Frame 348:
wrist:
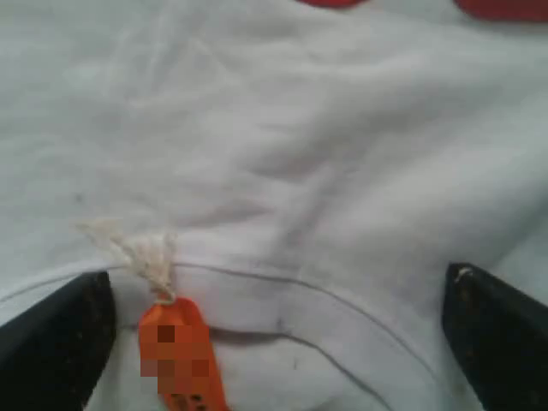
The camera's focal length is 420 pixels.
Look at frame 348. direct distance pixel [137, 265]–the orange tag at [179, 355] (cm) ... 2.8
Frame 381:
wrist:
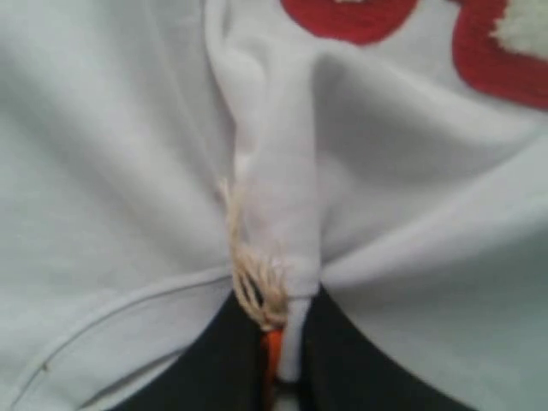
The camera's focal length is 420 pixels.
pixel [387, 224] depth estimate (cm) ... 12.0
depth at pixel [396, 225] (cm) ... 12.0
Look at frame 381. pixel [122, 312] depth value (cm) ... 12.0
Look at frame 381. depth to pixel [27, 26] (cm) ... 11.3
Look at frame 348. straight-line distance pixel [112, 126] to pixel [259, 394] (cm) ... 9.4
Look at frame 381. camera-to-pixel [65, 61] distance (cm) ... 11.4
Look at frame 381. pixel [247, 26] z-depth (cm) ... 11.7
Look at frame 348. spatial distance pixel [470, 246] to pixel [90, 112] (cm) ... 11.7
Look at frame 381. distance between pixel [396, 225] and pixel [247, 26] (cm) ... 6.9
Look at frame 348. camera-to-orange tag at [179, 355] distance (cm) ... 11.8
